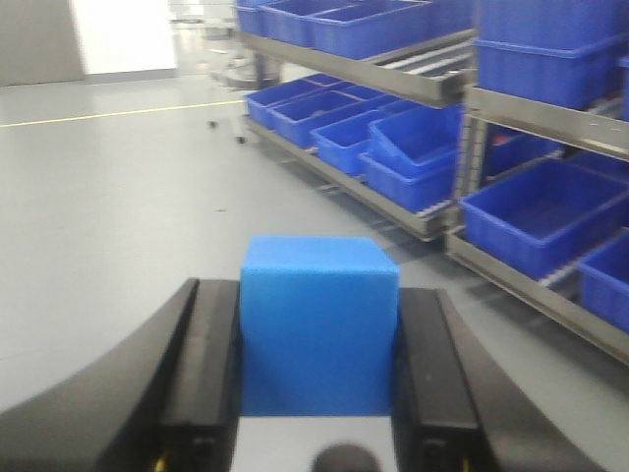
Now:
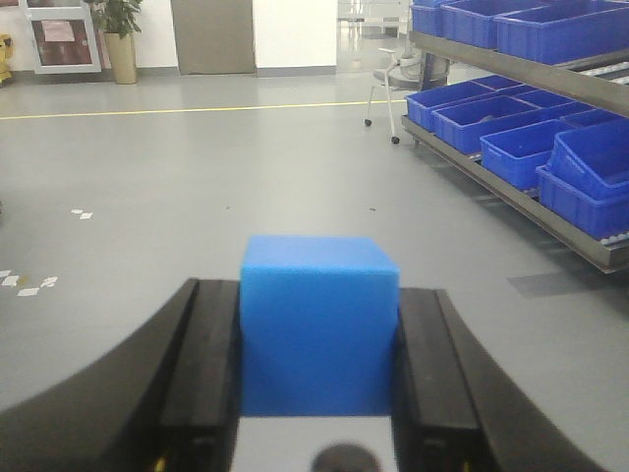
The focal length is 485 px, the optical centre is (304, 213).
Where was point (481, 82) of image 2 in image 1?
[310, 79]
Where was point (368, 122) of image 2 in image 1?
[212, 124]
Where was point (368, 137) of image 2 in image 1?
[213, 138]
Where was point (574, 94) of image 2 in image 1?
[380, 86]
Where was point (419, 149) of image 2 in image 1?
[263, 147]
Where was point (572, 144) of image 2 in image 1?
[386, 131]
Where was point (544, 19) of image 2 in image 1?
[349, 18]
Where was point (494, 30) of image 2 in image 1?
[308, 30]
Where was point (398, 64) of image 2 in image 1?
[231, 65]
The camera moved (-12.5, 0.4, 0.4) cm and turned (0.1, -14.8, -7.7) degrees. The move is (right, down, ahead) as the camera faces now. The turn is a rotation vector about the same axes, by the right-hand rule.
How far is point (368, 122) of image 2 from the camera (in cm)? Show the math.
Same point in image 1: (212, 124)
Lens distortion: small
Corrected for the turn = (212, 124) rotated by (-0.1, 14.8, 7.7) degrees = (351, 123)
Parallax in x = 351 − 368 = -17 px
Pixels from centre = 351 − 304 = 47 px
Depth = (focal length × move right − pixels from centre × move ahead) / parallax = (485 × (-12.5) − 47 × 0.4) / (-17) = (-6062.5 − 18.8) / (-17) = -6081.3 / (-17) = 357.7 cm
